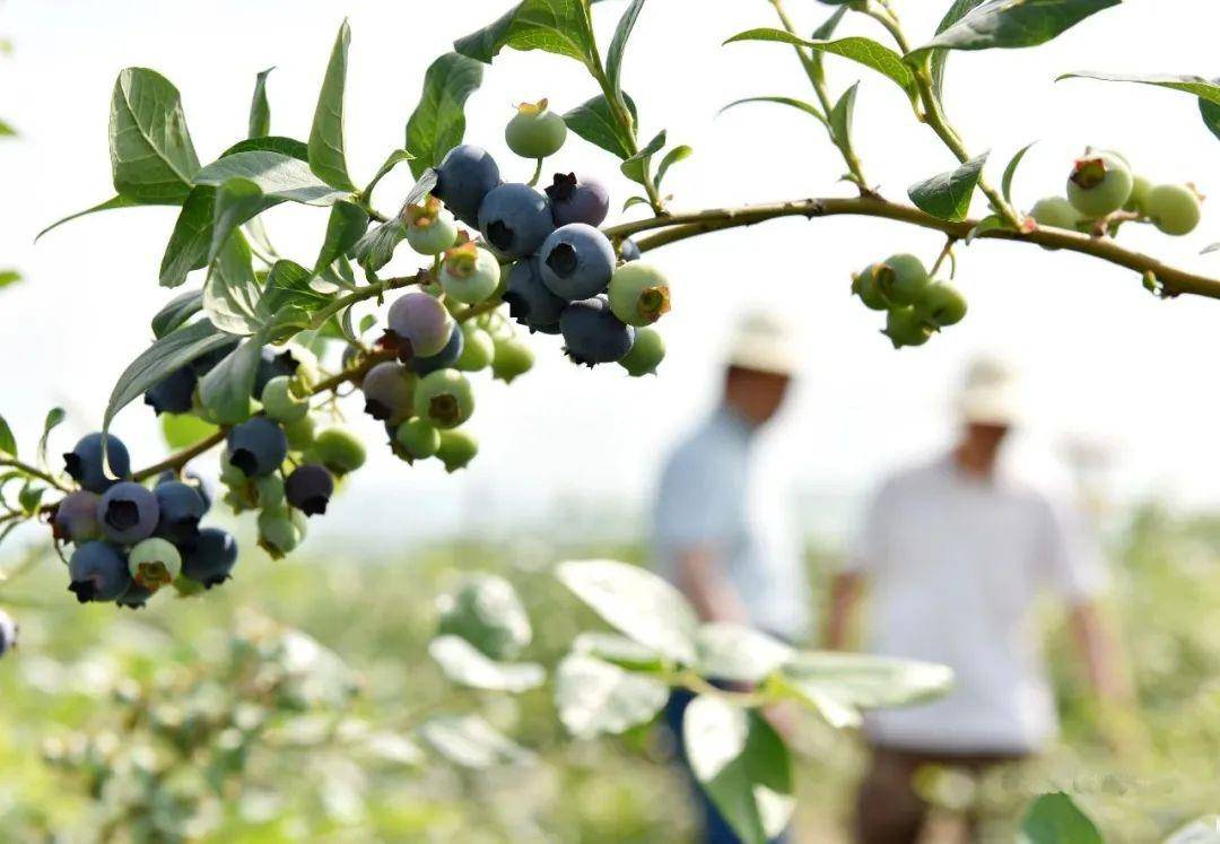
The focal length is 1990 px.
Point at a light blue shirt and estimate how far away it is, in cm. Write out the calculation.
Location: (733, 522)
Endpoints: (689, 436), (796, 640)
Apparent span = sqrt((796 - 689)^2 + (640 - 436)^2) = 230 px
Physical span ≈ 52.1 cm
Depth = focal length * physical span / apparent span = 1990 * 52.1 / 230 = 450.8 cm
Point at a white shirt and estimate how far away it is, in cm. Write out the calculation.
Location: (970, 601)
Endpoints: (950, 458), (979, 750)
Apparent span = sqrt((979 - 950)^2 + (750 - 458)^2) = 293 px
Physical span ≈ 70.5 cm
Depth = focal length * physical span / apparent span = 1990 * 70.5 / 293 = 478.8 cm
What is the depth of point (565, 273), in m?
2.019
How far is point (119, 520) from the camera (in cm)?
206.3
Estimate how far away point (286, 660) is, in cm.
262.3
